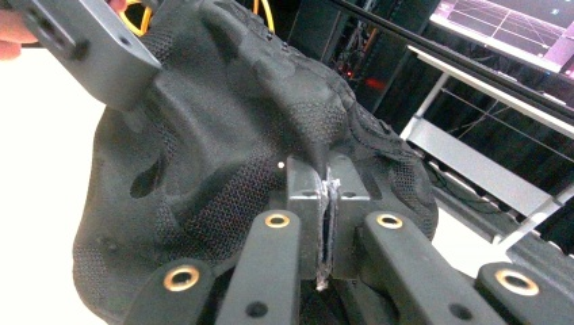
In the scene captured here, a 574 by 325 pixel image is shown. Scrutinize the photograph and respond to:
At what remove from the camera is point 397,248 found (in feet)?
0.204

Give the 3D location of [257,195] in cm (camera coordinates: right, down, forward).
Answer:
(-1.1, 1.3, 11.2)

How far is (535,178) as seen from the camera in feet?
5.225

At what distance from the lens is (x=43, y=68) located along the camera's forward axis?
0.465 metres

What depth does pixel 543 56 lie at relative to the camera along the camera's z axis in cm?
126.8

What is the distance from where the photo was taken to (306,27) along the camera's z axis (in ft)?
5.050

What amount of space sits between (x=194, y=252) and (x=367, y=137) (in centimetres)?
8.7

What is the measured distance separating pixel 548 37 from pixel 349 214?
5.530 ft

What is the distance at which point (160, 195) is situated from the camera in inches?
4.77

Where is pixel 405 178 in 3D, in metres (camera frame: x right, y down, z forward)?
(0.052, 0.007, 0.128)

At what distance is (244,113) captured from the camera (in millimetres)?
120

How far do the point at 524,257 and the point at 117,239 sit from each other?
6.868 ft

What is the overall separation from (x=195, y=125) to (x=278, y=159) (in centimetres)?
3.7

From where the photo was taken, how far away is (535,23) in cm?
125.0

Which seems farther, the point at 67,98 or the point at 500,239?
the point at 500,239

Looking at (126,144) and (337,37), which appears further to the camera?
(337,37)

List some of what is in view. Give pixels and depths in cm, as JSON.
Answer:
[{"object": "lit screen", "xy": [515, 26], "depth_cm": 129.2}]
